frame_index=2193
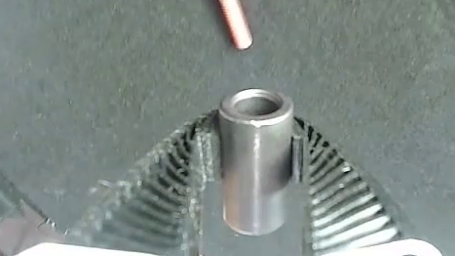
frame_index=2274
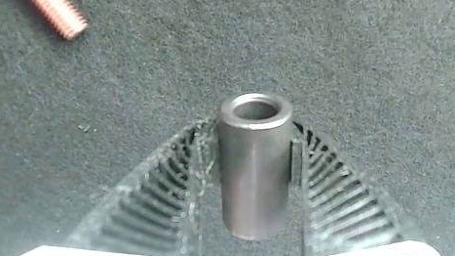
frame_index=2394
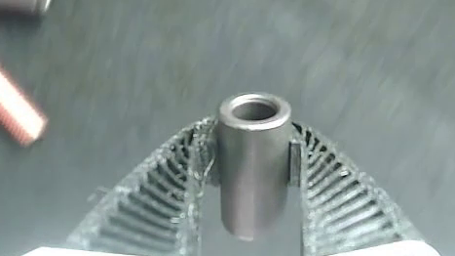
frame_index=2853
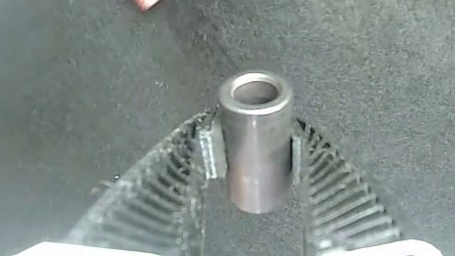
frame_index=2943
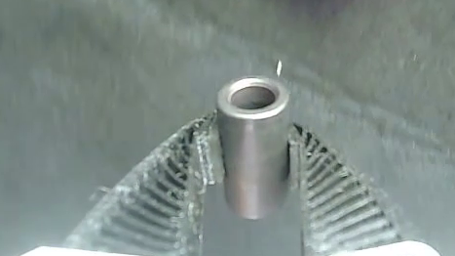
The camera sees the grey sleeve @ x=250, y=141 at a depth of 115 mm.
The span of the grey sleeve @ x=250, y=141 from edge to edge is 18 mm.
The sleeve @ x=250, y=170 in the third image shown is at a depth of 117 mm.
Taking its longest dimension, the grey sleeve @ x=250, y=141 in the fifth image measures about 43 mm.
